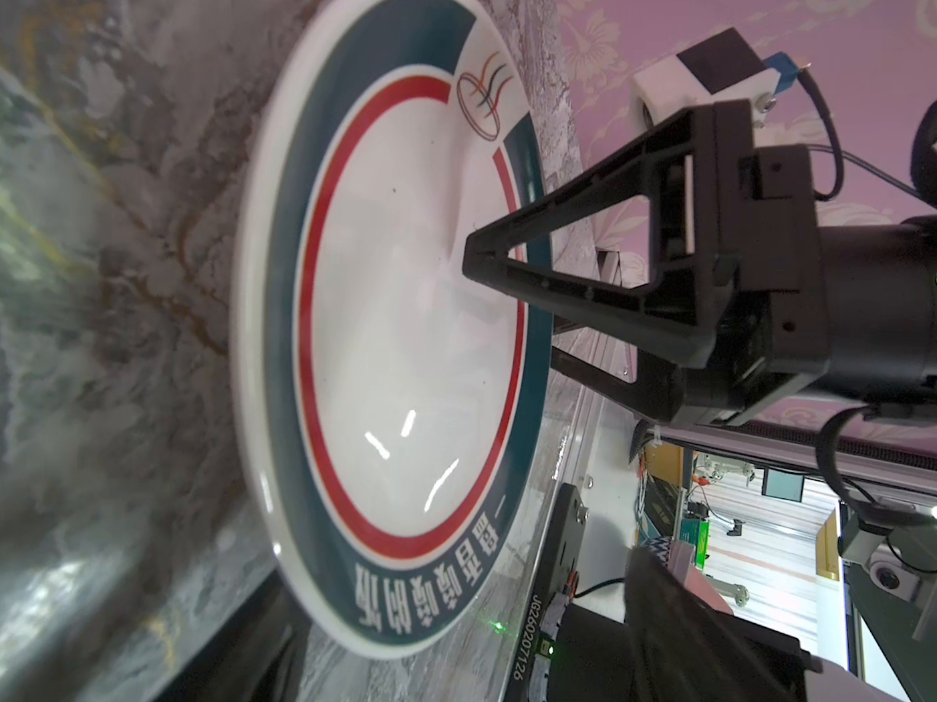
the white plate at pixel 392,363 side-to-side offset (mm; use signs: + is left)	22
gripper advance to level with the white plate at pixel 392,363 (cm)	6
